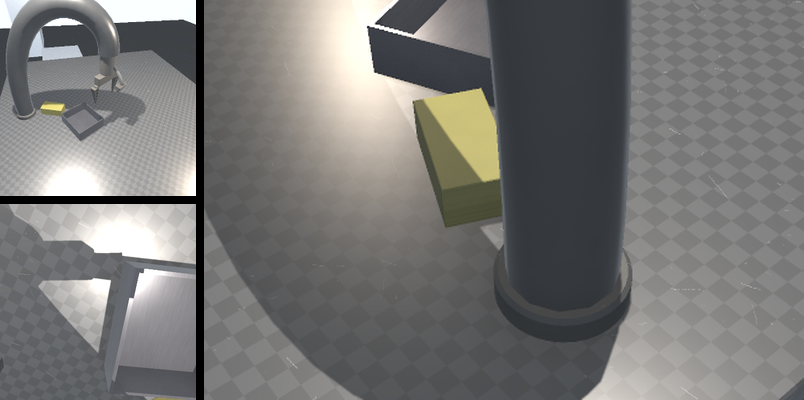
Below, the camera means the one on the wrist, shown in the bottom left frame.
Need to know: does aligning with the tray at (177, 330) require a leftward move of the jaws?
no
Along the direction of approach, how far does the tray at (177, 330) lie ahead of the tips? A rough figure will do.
0.13 metres
